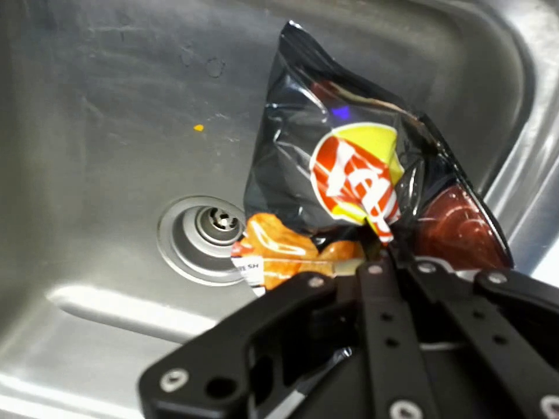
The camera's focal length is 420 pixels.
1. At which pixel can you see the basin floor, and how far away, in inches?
x=98, y=151, 16.3 in
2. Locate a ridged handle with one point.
I can't find the ridged handle in this picture.
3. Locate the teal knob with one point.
I'd need a view that shows the teal knob, and this one doesn't.
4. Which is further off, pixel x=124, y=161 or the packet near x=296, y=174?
Pixel x=124, y=161 is more distant.
